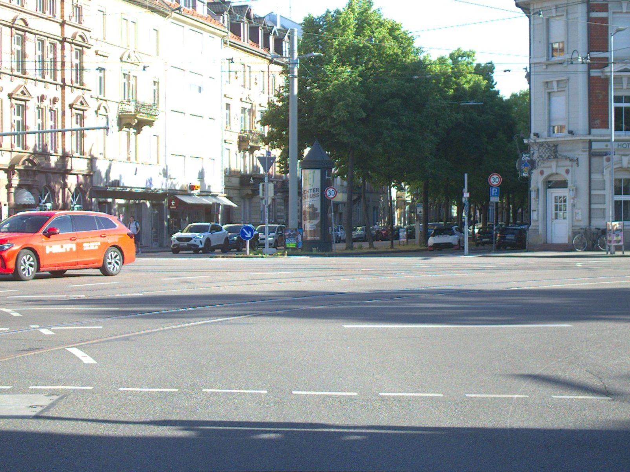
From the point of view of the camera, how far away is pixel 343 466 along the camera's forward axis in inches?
315

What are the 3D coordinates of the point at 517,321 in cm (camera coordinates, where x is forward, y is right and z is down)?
(1794, 269, 113)

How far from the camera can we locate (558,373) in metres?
12.6

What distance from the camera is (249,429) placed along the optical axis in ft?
30.0

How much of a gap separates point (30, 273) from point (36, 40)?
41028 mm

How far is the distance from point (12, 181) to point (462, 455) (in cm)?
6048

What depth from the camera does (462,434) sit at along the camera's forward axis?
915 cm

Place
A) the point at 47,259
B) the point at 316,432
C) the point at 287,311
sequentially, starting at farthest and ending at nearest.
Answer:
the point at 47,259, the point at 287,311, the point at 316,432

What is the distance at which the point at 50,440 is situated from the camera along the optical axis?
8.58 metres

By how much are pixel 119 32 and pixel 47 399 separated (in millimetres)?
70218

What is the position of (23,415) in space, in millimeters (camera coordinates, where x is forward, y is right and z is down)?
(9344, -2023, 1241)

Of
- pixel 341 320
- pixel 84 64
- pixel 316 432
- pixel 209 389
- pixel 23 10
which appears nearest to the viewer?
pixel 316 432

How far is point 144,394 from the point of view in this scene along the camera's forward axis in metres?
10.7

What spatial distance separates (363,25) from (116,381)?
58.2 m

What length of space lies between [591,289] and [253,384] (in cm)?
1417

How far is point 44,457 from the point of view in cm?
802

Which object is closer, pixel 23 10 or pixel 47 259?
pixel 47 259

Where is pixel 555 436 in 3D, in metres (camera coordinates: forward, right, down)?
(9.14, 1.63, 1.35)

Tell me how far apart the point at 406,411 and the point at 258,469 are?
2.59 metres

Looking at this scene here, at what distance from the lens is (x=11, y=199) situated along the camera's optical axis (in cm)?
6685

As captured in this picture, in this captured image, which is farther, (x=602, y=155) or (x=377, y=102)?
(x=377, y=102)

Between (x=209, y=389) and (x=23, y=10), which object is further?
(x=23, y=10)

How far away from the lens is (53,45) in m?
71.3
